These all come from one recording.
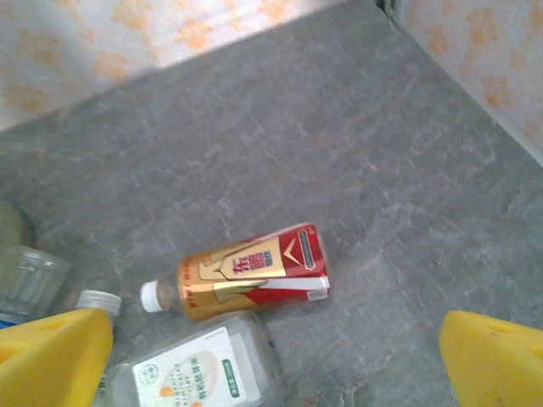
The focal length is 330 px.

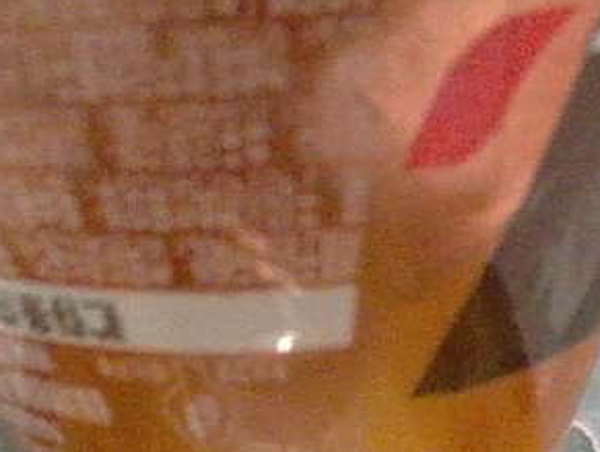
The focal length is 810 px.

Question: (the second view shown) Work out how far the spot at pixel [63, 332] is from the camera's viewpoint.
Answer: Along the camera's viewing axis, the spot at pixel [63, 332] is 2.0 in out.

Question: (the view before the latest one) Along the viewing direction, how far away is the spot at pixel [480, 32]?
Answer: The z-distance from the camera to the spot at pixel [480, 32] is 17.9 in.

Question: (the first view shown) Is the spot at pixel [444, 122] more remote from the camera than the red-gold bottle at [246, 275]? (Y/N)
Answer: Y

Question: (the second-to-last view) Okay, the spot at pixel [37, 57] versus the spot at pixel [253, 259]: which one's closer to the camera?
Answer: Comparing the spot at pixel [37, 57] with the spot at pixel [253, 259], the nearer to the camera is the spot at pixel [253, 259].

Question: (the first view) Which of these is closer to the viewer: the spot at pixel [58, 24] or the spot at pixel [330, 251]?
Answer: Looking at the spot at pixel [58, 24] and the spot at pixel [330, 251], what sits nearer the lens is the spot at pixel [330, 251].

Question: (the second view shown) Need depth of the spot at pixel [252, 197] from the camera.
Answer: Seen from the camera, the spot at pixel [252, 197] lies at a depth of 1.8 in.

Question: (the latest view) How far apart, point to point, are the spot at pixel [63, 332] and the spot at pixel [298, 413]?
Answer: The vector from the spot at pixel [63, 332] to the spot at pixel [298, 413] has a length of 0.6 in.

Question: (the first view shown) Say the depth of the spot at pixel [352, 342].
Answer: The spot at pixel [352, 342] appears at a camera distance of 12.4 in.

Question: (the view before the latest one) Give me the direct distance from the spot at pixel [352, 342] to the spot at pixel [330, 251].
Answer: The spot at pixel [352, 342] and the spot at pixel [330, 251] are 3.7 in apart.

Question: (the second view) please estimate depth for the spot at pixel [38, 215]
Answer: From where the picture was taken, the spot at pixel [38, 215] is about 1.9 in away.

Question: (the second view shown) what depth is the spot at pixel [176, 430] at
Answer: The camera is separated from the spot at pixel [176, 430] by 2.1 in.

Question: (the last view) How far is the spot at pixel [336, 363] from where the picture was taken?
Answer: From where the picture was taken, the spot at pixel [336, 363] is about 2.0 in away.

